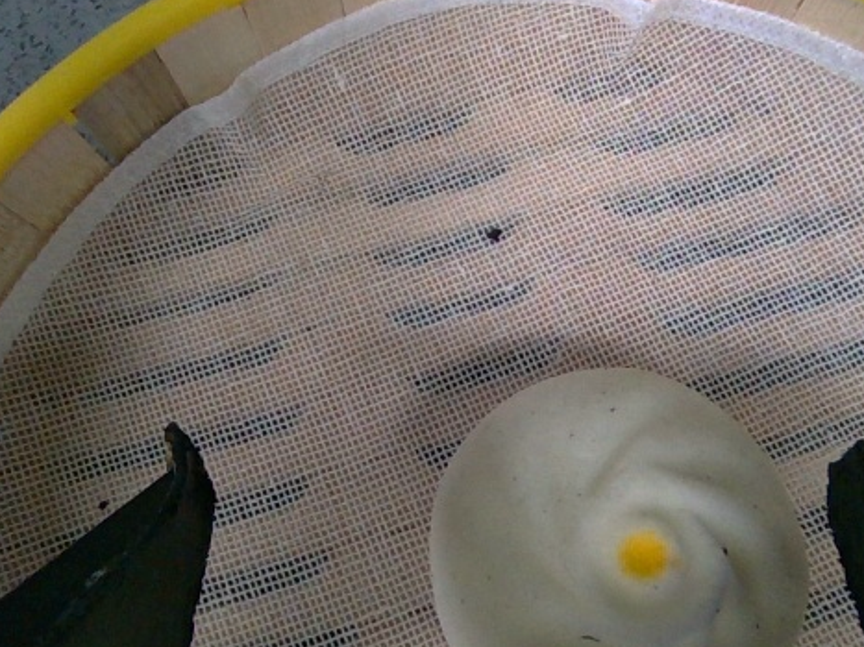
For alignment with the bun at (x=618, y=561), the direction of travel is right.
